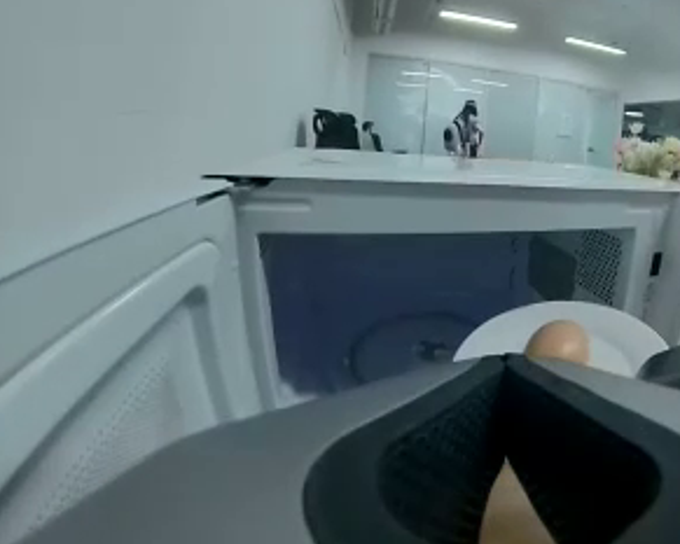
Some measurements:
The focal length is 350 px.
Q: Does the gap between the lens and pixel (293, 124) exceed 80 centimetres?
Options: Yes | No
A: Yes
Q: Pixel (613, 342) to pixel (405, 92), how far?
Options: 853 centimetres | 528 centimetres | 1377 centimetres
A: 528 centimetres
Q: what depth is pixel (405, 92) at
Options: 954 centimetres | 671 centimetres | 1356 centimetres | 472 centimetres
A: 472 centimetres
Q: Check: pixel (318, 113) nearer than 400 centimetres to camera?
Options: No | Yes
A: Yes
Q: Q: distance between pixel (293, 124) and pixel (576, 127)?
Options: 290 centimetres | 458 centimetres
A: 458 centimetres
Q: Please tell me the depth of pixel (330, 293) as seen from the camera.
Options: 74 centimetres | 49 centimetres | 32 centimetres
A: 49 centimetres
